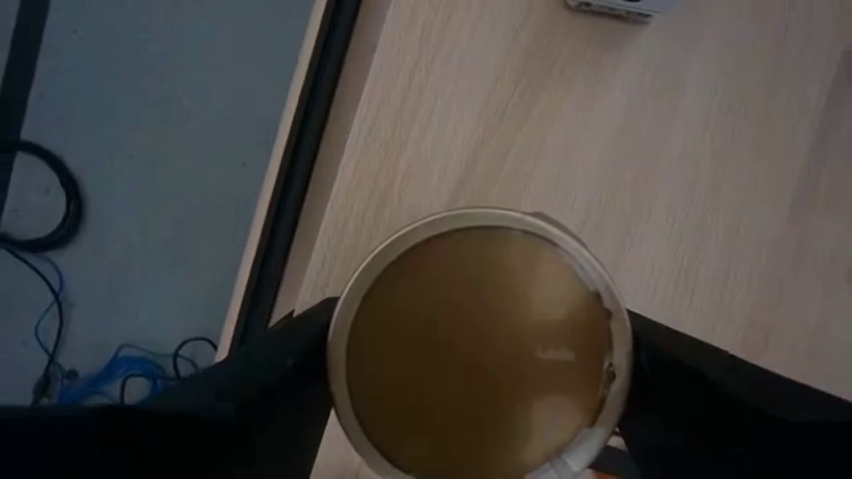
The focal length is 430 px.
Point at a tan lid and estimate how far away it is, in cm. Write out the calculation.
Pixel: (473, 338)
Endpoints: (328, 343), (631, 343)
Size in pixels = 631 - 328 = 303 px
Actual size ≈ 6.0 cm
Depth = focal length * actual size / size in pixels = 430 * 6.0 / 303 = 8.5 cm
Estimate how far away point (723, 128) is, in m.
0.32
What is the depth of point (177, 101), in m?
1.06
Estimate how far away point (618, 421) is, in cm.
8.4
